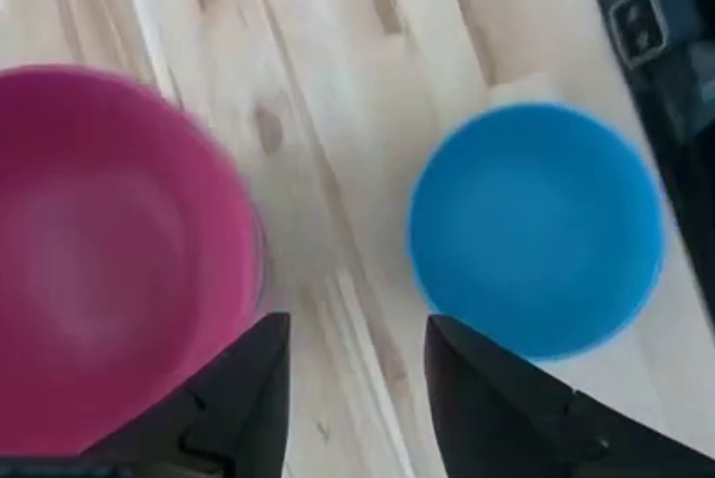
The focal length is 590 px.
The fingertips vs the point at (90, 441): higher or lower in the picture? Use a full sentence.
In the picture, the fingertips appear higher than the point at (90, 441).
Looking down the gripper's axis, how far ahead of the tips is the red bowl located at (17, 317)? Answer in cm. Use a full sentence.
The approach-axis offset between the TCP and the red bowl located at (17, 317) is 14.3 centimetres.
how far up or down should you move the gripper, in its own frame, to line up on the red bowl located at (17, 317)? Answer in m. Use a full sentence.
The TCP, moving up or down in the tool frame to center on the red bowl located at (17, 317), needs to go 0.069 metres down.
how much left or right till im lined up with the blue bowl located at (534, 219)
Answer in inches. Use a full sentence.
To line the gripper up with the blue bowl located at (534, 219), it needs to move 5.5 inches to the right.
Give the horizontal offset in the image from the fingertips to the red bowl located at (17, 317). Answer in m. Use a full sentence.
The arm's lateral step to align the jaws with the red bowl located at (17, 317) is 0.147 metres to the left.
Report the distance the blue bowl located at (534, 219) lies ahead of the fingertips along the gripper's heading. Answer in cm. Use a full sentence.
Ignoring sideways offset, the blue bowl located at (534, 219) is ahead of the fingertips along the gripper's pointing direction by 28.6 centimetres.
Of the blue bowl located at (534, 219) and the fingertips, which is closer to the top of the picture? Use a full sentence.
The blue bowl located at (534, 219) is closer to the top edge than the fingertips.
